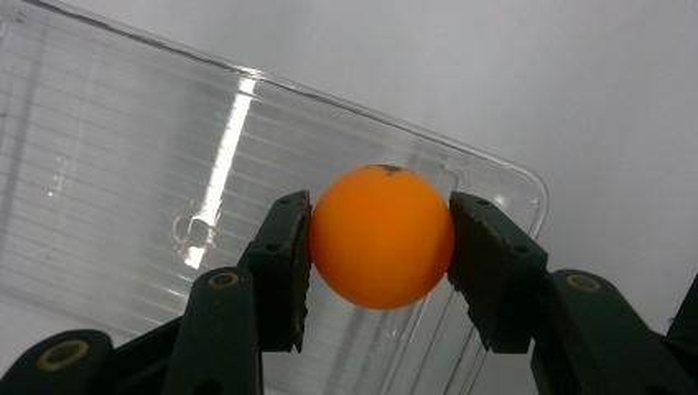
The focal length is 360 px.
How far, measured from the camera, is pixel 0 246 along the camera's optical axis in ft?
0.673

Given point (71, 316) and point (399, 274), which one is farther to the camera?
point (71, 316)

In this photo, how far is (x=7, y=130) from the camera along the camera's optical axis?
194 millimetres

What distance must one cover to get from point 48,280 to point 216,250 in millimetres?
104

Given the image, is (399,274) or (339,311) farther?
(339,311)

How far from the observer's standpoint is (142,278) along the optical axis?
0.202 meters

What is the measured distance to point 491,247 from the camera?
0.075m

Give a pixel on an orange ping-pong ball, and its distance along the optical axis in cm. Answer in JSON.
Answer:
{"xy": [381, 237], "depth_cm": 7.6}

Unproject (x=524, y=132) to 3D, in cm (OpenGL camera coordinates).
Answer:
(8.9, 3.3, -18.0)

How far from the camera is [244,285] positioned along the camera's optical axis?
0.213ft

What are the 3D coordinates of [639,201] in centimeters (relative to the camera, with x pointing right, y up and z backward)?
(14.8, -0.2, -18.1)

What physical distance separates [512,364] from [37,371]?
212 mm

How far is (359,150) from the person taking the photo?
0.185 meters

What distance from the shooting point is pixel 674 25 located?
0.169 metres

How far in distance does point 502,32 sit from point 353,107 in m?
0.082

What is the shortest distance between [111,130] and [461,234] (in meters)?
0.191

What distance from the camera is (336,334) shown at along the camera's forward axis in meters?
0.200

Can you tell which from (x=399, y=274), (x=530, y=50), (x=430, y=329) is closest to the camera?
(x=399, y=274)
